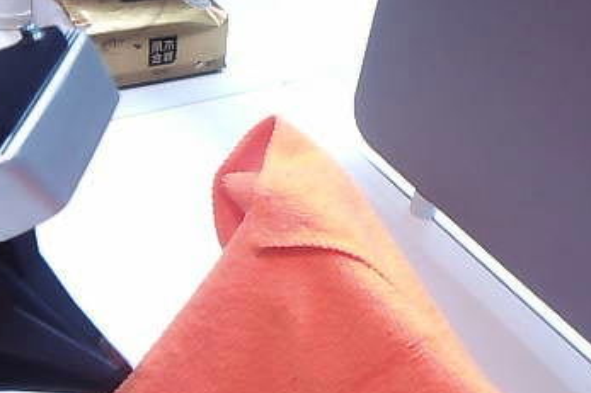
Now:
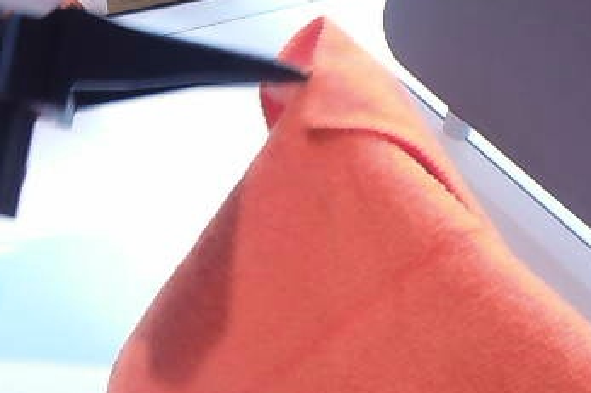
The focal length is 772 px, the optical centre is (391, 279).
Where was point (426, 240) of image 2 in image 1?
[380, 352]
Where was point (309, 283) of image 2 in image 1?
[269, 391]
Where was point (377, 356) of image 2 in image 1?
out of view
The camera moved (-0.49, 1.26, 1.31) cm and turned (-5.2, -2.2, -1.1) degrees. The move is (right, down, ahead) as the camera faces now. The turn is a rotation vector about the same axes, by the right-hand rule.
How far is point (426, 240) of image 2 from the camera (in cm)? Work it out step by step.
Same point in image 1: (380, 352)
Lens distortion: small
Corrected for the turn = (380, 352) rotated by (5.2, 2.2, 1.1) degrees = (409, 282)
Shift in y = 282 - 240 = 42 px
Pixels from centre = 282 - 279 = 3 px
Depth = (focal length × move down - pixels from centre × move ahead) / shift = (772 × 1.26 - 3 × 1.31) / 42 = (972.72 - 3.93) / 42 = 968.79 / 42 = 23.1 cm
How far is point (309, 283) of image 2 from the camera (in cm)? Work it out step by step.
Same point in image 1: (269, 391)
Lens distortion: small
Corrected for the turn = (269, 391) rotated by (5.2, 2.2, 1.1) degrees = (299, 318)
Shift in y = 318 - 283 = 35 px
Pixels from centre = 318 - 279 = 39 px
Depth = (focal length × move down - pixels from centre × move ahead) / shift = (772 × 1.26 - 39 × 1.31) / 35 = (972.72 - 51.09) / 35 = 921.63 / 35 = 26.3 cm
